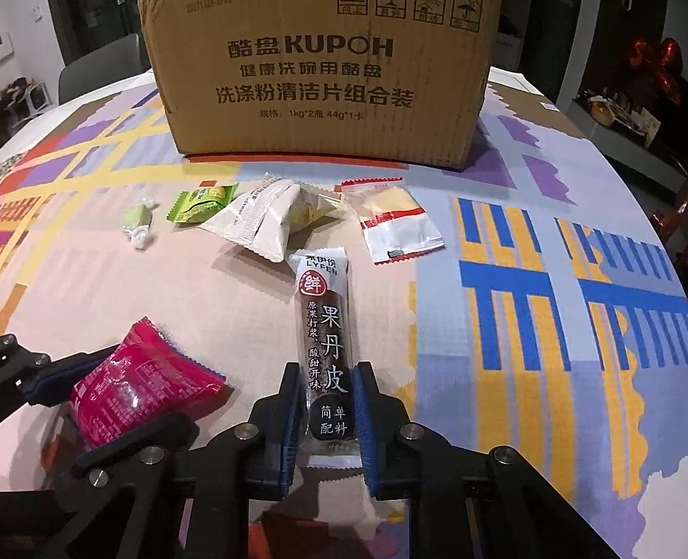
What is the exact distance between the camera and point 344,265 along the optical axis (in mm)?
154

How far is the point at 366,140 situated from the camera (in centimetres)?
20.8

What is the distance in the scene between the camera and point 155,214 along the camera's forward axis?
0.623 ft

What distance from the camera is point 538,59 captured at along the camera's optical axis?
1999 mm

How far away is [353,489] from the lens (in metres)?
0.101

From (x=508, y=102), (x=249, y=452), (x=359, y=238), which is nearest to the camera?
(x=249, y=452)

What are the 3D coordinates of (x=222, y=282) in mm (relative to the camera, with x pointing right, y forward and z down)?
(-63, 157, 1)

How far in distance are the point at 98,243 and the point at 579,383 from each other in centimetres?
31.3

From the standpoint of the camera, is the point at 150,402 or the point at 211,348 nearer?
the point at 150,402

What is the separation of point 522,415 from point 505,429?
0.012 m

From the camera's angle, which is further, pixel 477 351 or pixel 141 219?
pixel 141 219

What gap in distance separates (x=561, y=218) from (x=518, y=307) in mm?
106

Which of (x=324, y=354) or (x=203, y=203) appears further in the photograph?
(x=203, y=203)

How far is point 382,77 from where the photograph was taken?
165mm

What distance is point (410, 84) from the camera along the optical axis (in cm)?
16.7

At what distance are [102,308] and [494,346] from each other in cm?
21.5

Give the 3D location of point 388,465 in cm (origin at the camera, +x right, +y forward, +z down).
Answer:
(1.2, 6.9, 4.7)

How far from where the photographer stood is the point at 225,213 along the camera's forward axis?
0.149 metres

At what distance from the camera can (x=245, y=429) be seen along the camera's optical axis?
7.5 centimetres

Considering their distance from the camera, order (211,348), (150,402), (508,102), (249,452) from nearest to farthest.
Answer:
(249,452) < (150,402) < (211,348) < (508,102)

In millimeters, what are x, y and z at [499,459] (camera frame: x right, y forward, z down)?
(40, 64, 45)

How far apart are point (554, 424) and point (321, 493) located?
110 mm

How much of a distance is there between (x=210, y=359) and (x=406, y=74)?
0.634 ft
